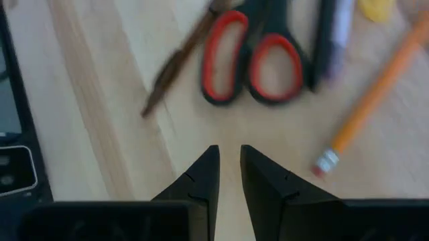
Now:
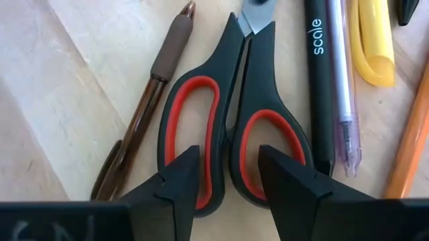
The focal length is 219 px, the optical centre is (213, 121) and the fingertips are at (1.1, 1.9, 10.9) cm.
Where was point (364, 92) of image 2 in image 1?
[363, 24]
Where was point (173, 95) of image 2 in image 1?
[216, 25]
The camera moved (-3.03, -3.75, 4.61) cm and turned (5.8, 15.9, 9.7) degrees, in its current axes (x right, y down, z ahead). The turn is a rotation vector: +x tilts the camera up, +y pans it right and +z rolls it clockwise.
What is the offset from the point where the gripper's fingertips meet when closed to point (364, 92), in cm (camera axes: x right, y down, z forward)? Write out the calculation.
Same point in image 1: (363, 24)
Lens distortion: small
Without the rotation = (363, 24) rotated by (-5.8, -15.9, -9.7) degrees = (270, 44)
Shift in x = 270 - 364 = -94 px
Pixels from centre = 270 - 213 = 57 px
Depth = (focal length * move right - pixels from centre * move ahead) / shift = (219 * (-3.03) - 57 * 4.61) / (-94) = (-663.57 - 262.77) / (-94) = -926.34 / (-94) = 9.9 cm
Right of the camera = (x - centre x) * depth / focal length = (364 - 213) * 9.9 / 219 = 6.8 cm
Down from the camera = (y - centre y) * depth / focal length = (92 - 121) * 9.9 / 219 = -1.3 cm
From the fingertips = (right, down, depth) - fingertips = (6.8, -1.3, 9.9) - (1.1, 1.9, 10.9) = (5.7, -3.2, -1.0) cm
Between the fingers? no
